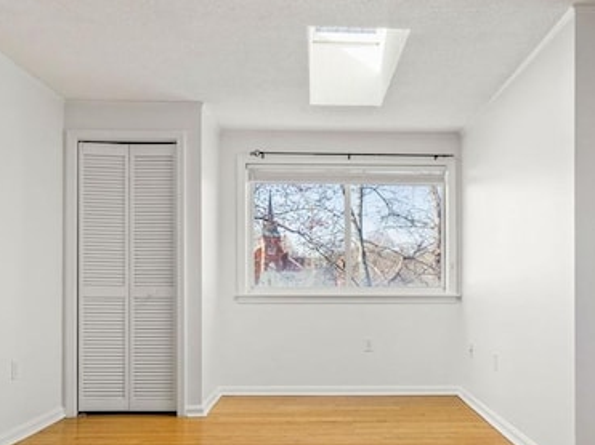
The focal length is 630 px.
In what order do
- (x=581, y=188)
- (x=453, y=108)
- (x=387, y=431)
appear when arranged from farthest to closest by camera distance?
(x=453, y=108) > (x=387, y=431) > (x=581, y=188)

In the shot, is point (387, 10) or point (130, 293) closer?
point (387, 10)

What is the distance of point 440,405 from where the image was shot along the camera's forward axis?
5054 mm

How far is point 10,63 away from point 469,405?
162 inches

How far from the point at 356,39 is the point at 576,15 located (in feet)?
5.98

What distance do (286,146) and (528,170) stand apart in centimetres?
253

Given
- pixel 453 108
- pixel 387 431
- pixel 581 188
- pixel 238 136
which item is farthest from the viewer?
pixel 238 136

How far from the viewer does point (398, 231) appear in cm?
586

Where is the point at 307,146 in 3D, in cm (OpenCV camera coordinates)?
(10, -68, 580)

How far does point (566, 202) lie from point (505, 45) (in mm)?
1049

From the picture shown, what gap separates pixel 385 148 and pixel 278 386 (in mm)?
2369

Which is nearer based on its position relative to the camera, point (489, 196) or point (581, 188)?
point (581, 188)

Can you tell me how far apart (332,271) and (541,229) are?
2580mm

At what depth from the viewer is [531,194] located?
146 inches

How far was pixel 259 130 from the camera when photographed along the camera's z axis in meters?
5.81

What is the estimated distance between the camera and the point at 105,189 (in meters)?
5.04

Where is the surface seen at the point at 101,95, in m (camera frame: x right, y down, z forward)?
(-1.42, -0.92, 4.88)

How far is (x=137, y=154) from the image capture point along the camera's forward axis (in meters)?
5.05

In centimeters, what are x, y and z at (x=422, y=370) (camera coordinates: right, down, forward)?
(114, 134, 557)

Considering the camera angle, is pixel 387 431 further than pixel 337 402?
No

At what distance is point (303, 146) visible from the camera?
580 cm

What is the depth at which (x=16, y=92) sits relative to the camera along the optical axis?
14.2ft

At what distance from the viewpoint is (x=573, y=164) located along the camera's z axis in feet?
10.00
